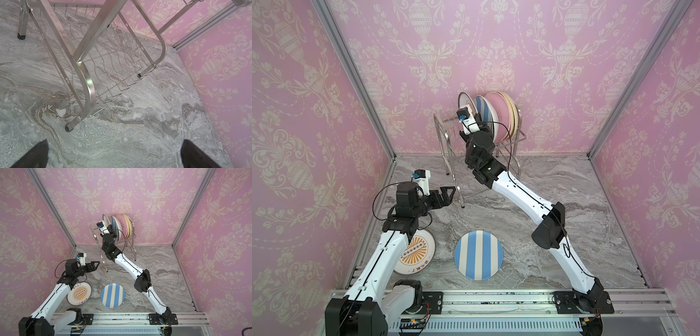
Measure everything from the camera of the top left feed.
- my fingertips and the dish rack at (89, 85): how far apart? Report lengths in centimetres. No need to be exact. Just the number.
= 11
